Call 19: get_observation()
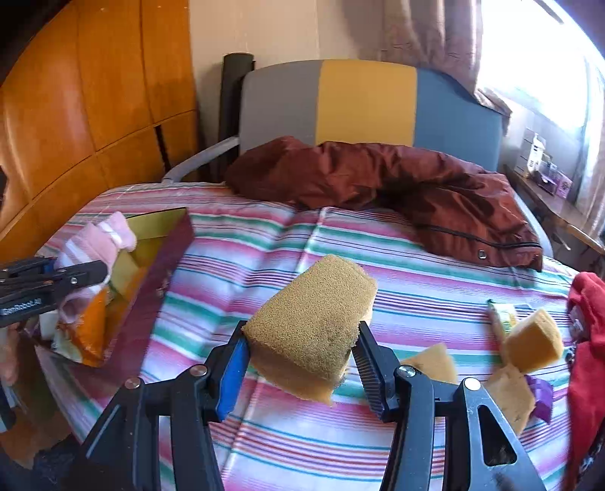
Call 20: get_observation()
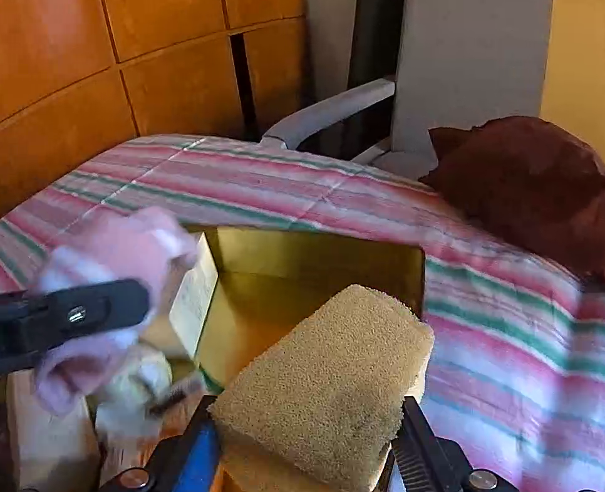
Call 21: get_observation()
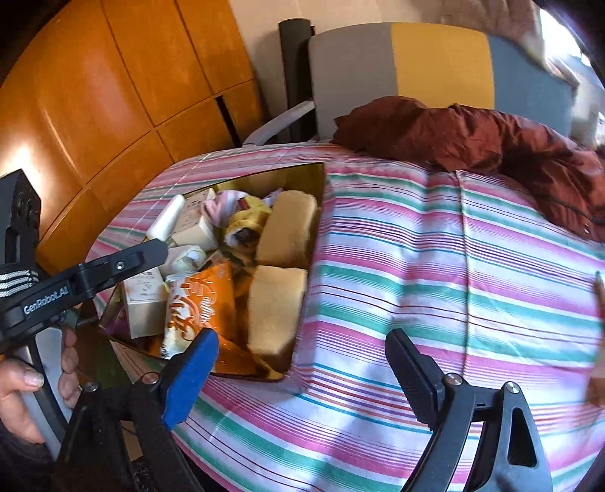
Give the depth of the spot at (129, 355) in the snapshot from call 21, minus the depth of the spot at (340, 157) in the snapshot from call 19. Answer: -95 millimeters.
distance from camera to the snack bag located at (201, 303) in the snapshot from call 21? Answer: 173 millimeters.
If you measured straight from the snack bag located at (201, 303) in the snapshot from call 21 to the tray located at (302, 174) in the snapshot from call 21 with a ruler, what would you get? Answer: 223 millimeters.
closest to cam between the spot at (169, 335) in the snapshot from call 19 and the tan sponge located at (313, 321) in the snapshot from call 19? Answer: The tan sponge located at (313, 321) in the snapshot from call 19.
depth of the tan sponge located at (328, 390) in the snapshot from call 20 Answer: 102 millimeters.
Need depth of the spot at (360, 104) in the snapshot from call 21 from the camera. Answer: 747 millimeters.
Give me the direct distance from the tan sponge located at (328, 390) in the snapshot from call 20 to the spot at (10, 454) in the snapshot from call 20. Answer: 240 millimeters.
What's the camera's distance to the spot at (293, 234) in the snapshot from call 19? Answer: 342 millimeters.
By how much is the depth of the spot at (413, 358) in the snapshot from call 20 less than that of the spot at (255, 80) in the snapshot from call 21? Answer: 954 millimeters.
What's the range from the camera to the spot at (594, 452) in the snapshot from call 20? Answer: 167 millimeters.
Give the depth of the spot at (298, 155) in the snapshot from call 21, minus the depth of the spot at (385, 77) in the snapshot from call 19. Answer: -173 millimeters.
